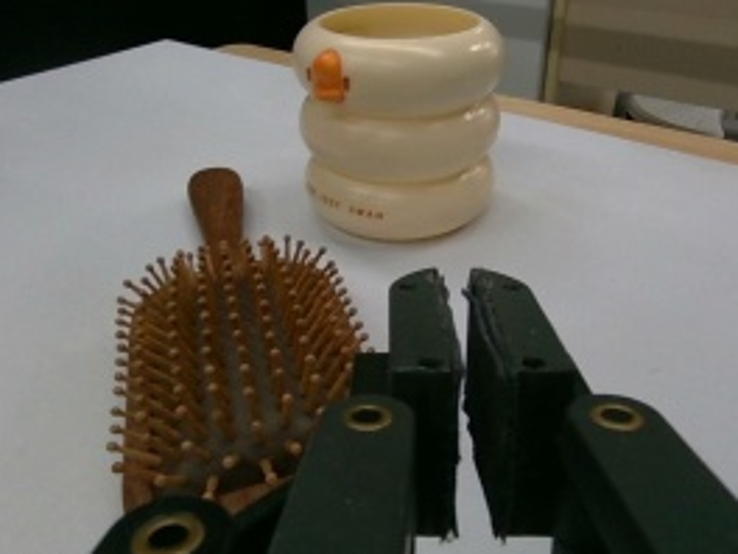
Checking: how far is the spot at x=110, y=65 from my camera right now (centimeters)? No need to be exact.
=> Relative to the camera, the spot at x=110, y=65 sits at a depth of 60 cm.
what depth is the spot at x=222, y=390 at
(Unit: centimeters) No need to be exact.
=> The estimated depth of the spot at x=222, y=390 from the camera is 18 cm.
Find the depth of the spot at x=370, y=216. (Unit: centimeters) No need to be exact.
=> The camera sees the spot at x=370, y=216 at a depth of 30 cm.
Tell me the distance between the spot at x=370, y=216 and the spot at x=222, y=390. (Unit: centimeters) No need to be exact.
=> The distance from the spot at x=370, y=216 to the spot at x=222, y=390 is 14 cm.
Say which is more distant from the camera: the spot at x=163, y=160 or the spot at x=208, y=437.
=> Of the spot at x=163, y=160 and the spot at x=208, y=437, the camera is farther from the spot at x=163, y=160.
